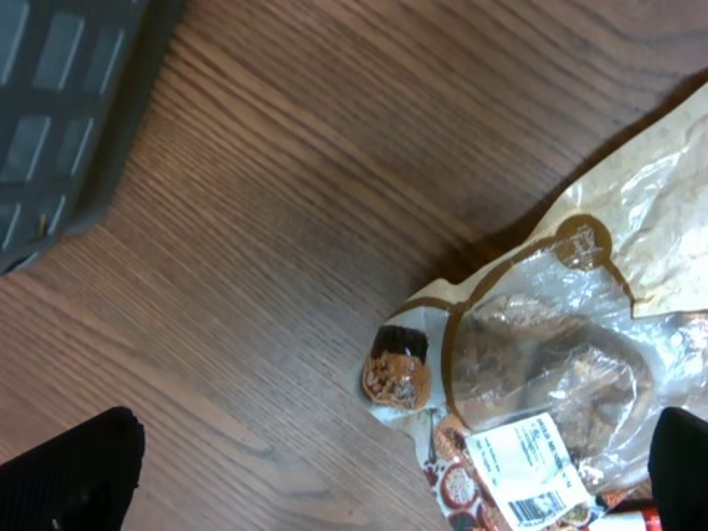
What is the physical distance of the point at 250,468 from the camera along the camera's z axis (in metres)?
0.276

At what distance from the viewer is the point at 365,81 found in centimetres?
21.4

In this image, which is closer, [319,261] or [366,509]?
[319,261]

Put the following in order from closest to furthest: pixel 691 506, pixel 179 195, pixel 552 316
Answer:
pixel 691 506 < pixel 552 316 < pixel 179 195

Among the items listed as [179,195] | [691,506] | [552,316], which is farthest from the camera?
[179,195]

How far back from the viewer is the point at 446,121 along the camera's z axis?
0.682ft

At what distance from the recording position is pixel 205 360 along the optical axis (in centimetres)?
26.8

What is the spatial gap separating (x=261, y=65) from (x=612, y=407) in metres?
0.216

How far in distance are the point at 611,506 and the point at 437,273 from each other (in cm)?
13.1

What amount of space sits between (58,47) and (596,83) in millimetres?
198

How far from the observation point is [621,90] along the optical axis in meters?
0.186

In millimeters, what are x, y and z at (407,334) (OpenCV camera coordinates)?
(23, 29, 199)

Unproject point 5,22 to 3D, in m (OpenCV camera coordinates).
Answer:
(-0.097, -0.068, 0.141)

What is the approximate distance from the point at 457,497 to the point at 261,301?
0.135m

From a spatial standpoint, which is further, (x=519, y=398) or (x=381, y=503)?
(x=381, y=503)

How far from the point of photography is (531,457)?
0.202m

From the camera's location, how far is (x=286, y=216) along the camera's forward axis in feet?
0.779

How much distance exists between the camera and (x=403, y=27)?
0.205 metres

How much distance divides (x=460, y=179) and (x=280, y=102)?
9.1cm

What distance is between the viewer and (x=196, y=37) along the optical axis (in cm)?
23.1

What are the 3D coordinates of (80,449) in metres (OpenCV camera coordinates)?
(-0.043, 0.029, 0.078)

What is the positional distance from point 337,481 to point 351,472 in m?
0.011

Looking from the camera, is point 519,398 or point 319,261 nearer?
point 519,398
